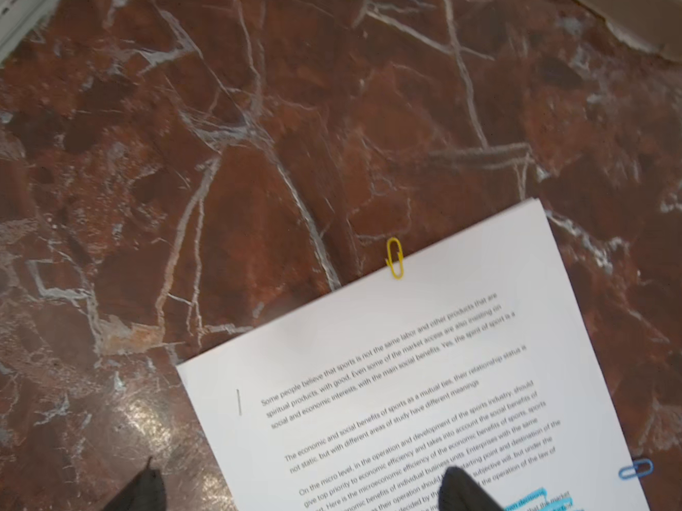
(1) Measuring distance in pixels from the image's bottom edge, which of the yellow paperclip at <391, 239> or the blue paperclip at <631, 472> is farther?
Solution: The yellow paperclip
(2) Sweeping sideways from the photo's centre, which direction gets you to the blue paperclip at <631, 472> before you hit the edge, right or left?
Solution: Right
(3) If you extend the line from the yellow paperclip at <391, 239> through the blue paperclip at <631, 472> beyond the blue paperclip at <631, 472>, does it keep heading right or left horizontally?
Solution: Right
